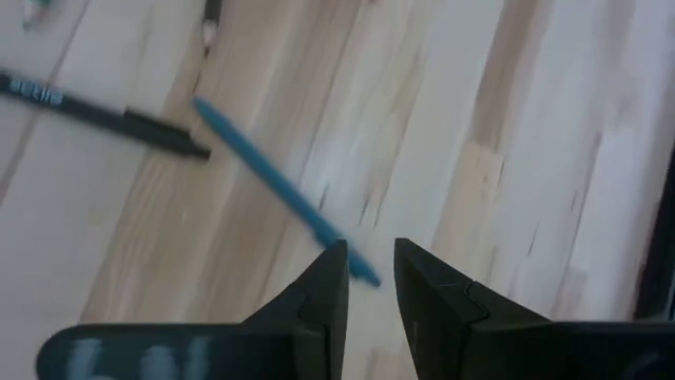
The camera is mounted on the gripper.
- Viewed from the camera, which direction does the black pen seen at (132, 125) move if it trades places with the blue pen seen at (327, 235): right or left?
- Right.
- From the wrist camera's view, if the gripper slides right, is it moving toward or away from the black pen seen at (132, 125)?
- Away from.
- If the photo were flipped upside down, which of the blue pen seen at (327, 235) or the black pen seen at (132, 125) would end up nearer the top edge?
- The blue pen.
